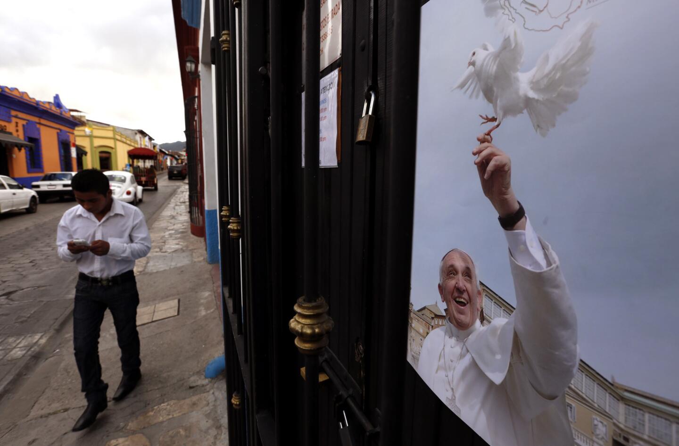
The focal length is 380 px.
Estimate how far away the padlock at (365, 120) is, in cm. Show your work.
Endpoints: (371, 90), (363, 143)
Real span ~ 12.4 cm
Apparent span = sqrt((371 - 363)**2 + (143 - 90)**2) = 54 px
Depth = focal length * real span / apparent span = 380 * 12.4 / 54 = 87.3 cm
